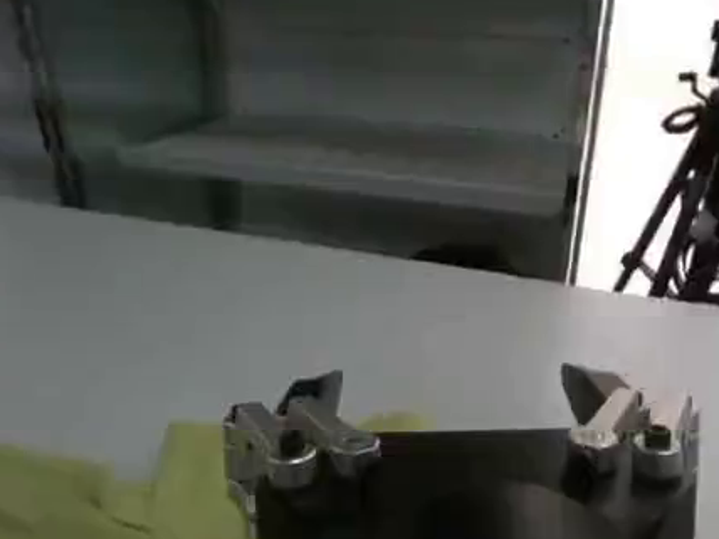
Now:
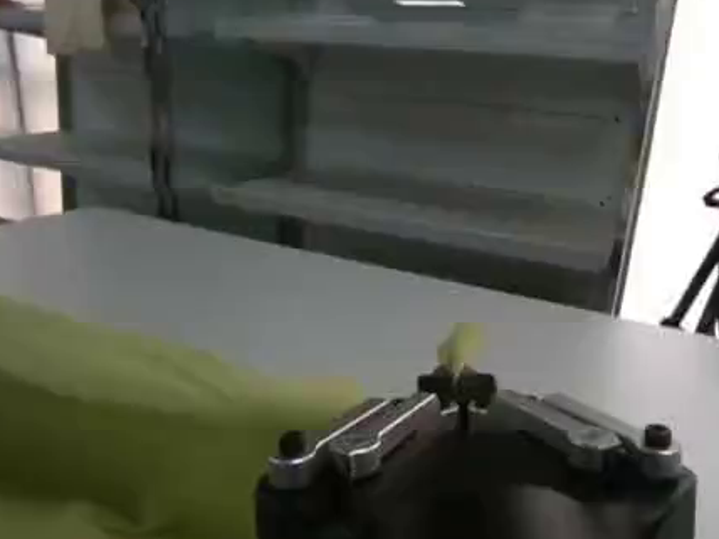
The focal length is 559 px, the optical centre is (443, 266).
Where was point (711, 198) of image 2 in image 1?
[671, 124]
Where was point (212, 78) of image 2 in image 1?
[100, 19]
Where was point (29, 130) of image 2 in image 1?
out of view
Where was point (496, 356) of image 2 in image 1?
[424, 355]
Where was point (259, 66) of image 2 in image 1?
[158, 1]
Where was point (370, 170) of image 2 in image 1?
[302, 114]
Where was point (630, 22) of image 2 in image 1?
out of view
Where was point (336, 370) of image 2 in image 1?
[221, 397]
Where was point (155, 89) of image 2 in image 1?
[29, 37]
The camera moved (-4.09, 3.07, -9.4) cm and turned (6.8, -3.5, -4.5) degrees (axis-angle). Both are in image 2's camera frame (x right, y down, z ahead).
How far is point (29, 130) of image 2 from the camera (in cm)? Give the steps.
Match in image 1: out of view, so can't triangulate
Depth ≈ 239.1 cm
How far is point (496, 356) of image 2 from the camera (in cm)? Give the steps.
Match in image 1: (424, 355)
Lens distortion: small
Without the rotation = (424, 355) rotated by (-6.8, 3.5, 4.5) degrees = (448, 424)
Parallax in y = 424 - 356 = 68 px
Pixels from centre = 424 - 266 = 158 px
Depth = (focal length * move down - pixels from centre * move ahead) / parallax = (559 * 3.07 - 158 * (-9.4)) / 68 = (1716.13 - (-1485.2)) / 68 = 3201.33 / 68 = 47.1 cm
